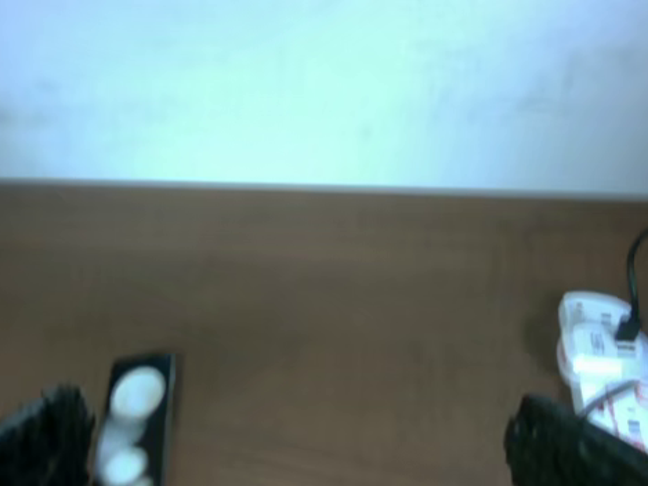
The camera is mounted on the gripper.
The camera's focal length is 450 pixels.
Distance of the short white power strip located at (604, 365) from the gripper fingertips?
Answer:
381 millimeters
